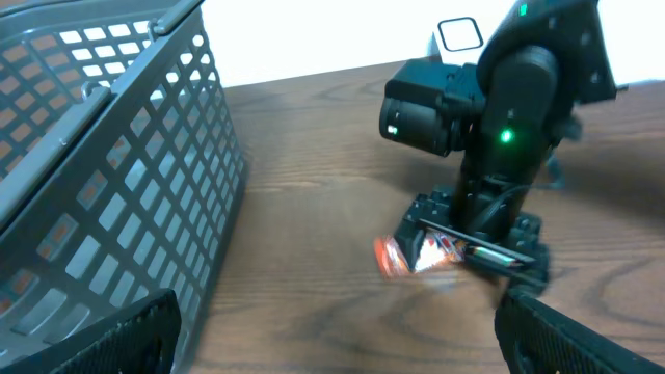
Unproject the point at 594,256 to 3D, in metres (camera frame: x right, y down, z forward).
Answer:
(0.297, 0.079, 0.382)

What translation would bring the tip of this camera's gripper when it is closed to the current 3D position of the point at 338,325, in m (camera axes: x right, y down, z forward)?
(0.004, 0.118, 0.274)

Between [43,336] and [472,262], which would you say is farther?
[472,262]

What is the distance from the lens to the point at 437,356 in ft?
1.101

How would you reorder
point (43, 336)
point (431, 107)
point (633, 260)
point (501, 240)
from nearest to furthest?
point (43, 336) → point (431, 107) → point (501, 240) → point (633, 260)

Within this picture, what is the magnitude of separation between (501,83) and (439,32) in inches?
19.20

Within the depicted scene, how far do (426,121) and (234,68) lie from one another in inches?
23.40

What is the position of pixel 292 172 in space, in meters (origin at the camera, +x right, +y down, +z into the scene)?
(-0.069, -0.023, 0.542)

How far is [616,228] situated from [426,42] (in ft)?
1.630

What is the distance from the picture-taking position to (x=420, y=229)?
1.106 ft

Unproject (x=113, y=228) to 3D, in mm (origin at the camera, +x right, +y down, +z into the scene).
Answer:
(-153, 28, 231)

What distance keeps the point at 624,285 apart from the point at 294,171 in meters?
0.438

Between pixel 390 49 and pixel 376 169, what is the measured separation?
34.1 cm

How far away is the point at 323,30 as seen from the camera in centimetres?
68.8

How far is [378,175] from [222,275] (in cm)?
26.2

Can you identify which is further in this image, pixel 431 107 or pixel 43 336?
pixel 431 107

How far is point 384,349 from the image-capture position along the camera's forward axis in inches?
13.65

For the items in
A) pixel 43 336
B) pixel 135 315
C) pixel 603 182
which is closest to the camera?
pixel 135 315

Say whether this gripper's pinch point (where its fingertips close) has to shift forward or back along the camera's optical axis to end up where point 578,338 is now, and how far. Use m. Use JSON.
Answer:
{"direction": "back", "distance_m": 0.030}

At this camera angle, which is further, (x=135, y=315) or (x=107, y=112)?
(x=107, y=112)

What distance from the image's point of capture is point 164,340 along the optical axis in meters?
0.093

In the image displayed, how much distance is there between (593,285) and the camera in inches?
14.17

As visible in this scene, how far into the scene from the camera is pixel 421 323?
1.179 ft

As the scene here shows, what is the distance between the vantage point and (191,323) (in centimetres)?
34.2

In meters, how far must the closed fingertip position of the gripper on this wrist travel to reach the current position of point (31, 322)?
0.181

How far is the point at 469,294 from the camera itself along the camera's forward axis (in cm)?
37.3

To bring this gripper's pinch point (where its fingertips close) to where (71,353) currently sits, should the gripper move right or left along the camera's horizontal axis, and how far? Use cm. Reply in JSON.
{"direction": "left", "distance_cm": 4.9}
